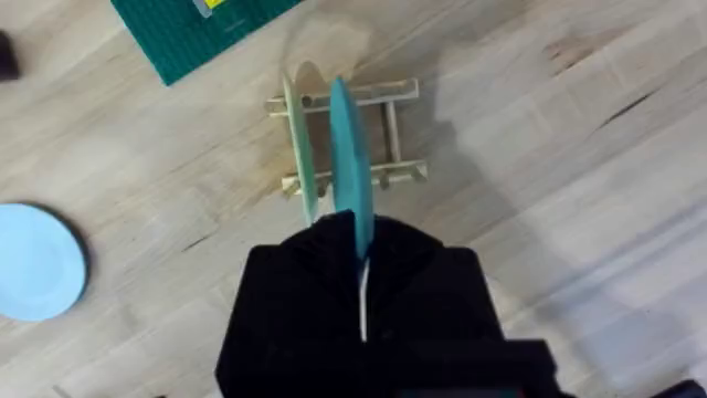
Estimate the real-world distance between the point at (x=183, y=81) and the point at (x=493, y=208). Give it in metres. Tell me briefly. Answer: The point at (x=183, y=81) and the point at (x=493, y=208) sit about 0.295 metres from each other.
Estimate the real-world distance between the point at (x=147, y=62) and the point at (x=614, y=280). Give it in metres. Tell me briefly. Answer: The point at (x=147, y=62) and the point at (x=614, y=280) sit about 0.468 metres from each other.
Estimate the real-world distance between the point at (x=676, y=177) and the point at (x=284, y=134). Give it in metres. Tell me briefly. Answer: The point at (x=676, y=177) and the point at (x=284, y=134) sit about 0.354 metres from each other.
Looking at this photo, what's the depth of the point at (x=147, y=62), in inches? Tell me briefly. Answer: In camera coordinates, the point at (x=147, y=62) has a depth of 13.5 inches.
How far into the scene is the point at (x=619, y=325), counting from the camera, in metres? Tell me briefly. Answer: The point at (x=619, y=325) lies at roughly 0.394 metres from the camera.
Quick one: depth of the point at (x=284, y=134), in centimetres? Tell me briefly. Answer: The range from the camera to the point at (x=284, y=134) is 35.6 centimetres.
